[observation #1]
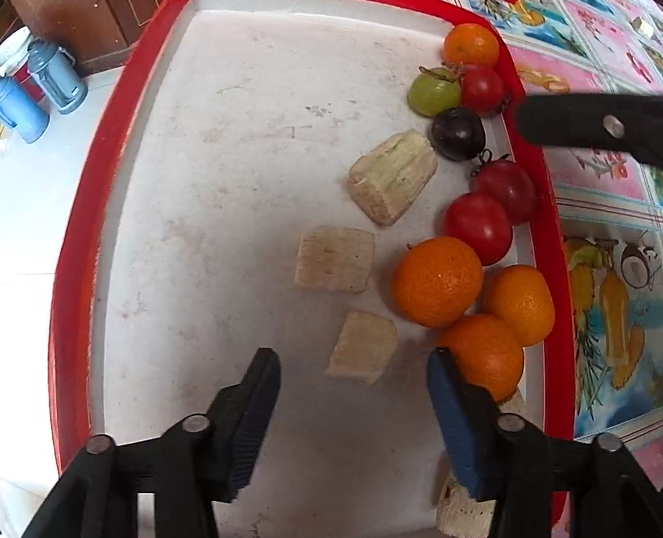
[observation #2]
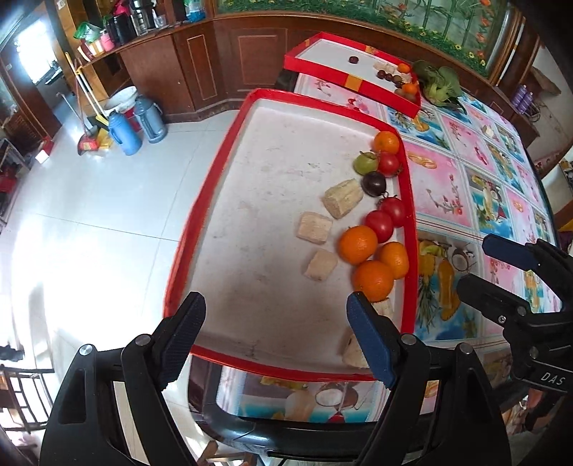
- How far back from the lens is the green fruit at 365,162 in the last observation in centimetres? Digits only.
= 22.0
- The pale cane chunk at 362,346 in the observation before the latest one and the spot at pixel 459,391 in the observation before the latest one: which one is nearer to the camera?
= spot at pixel 459,391 in the observation before the latest one
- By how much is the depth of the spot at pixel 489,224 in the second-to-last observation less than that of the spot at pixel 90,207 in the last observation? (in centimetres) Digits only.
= 98.5
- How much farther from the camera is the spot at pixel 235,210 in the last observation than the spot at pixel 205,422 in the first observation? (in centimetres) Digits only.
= 13.3
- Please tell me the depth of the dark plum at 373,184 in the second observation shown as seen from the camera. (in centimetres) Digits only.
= 21.0
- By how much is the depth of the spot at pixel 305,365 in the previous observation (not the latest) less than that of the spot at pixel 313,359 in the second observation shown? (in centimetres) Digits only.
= 3.0
